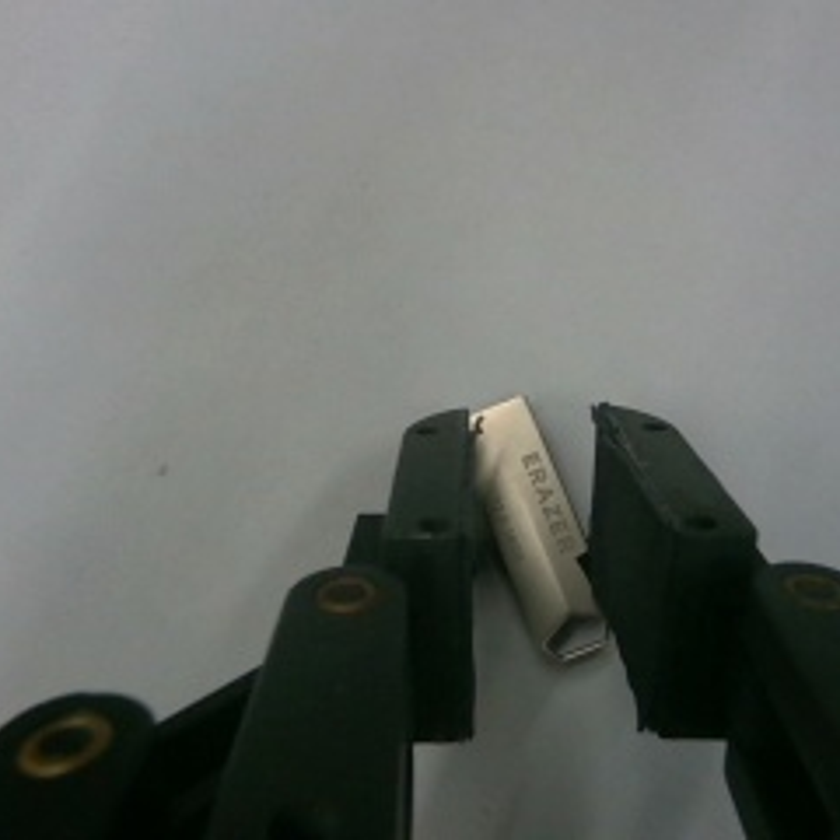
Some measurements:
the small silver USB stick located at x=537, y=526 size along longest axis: 3.9 cm.
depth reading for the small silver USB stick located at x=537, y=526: 9.4 cm.
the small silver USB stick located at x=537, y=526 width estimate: 1.0 cm.
